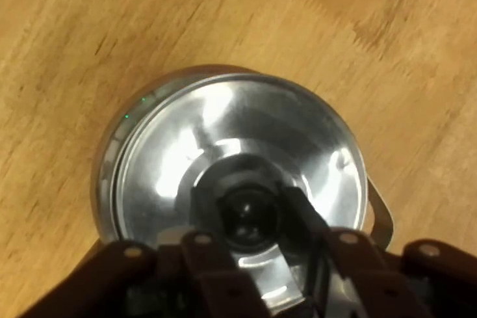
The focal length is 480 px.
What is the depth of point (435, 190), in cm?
28.8
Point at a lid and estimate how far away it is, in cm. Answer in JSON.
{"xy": [236, 113], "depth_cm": 17.7}
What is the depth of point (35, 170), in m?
0.260
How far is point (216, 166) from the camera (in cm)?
17.6
